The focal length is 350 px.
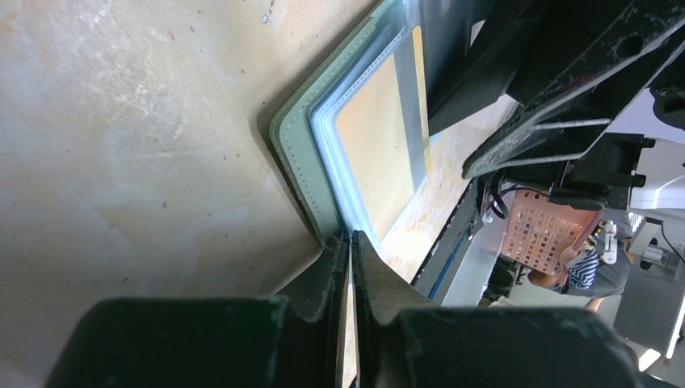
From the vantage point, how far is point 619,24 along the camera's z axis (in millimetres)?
139

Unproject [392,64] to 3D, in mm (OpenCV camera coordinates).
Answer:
(16, -48, 128)

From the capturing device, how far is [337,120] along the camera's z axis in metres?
0.11

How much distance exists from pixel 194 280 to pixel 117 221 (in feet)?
0.09

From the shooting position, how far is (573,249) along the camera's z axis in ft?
2.73

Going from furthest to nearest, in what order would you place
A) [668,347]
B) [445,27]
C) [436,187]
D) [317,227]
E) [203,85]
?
1. [668,347]
2. [436,187]
3. [445,27]
4. [317,227]
5. [203,85]

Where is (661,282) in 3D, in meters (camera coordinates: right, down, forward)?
(0.810, 0.229, 0.891)

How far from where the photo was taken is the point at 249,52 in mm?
86

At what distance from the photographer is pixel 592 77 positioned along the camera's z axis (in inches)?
5.66

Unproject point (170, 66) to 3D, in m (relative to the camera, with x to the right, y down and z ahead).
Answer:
(-0.037, -0.026, 0.071)

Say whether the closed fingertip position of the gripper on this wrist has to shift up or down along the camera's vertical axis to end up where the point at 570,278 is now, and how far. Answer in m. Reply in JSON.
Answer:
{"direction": "down", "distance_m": 0.192}

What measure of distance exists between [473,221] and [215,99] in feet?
1.29

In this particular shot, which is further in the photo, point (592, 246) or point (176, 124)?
point (592, 246)

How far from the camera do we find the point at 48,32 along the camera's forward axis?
0.05 meters

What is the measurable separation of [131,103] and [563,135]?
7.89 inches

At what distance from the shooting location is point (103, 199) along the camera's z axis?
0.223 feet

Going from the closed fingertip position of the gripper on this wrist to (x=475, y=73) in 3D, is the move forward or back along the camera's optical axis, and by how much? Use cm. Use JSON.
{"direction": "forward", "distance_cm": 2.6}

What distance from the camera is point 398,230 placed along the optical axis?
22.4 centimetres

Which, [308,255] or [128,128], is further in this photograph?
[308,255]

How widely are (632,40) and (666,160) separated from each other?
309 millimetres

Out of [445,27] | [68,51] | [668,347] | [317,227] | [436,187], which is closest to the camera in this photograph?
[68,51]

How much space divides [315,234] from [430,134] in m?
0.09

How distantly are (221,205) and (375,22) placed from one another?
8.0 cm

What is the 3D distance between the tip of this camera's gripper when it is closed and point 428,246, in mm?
169

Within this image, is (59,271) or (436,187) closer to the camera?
(59,271)

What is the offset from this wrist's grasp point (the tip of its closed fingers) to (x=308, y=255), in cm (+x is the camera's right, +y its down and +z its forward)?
(-1.6, 0.5, -1.1)

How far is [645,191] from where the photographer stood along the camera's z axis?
14.20 inches
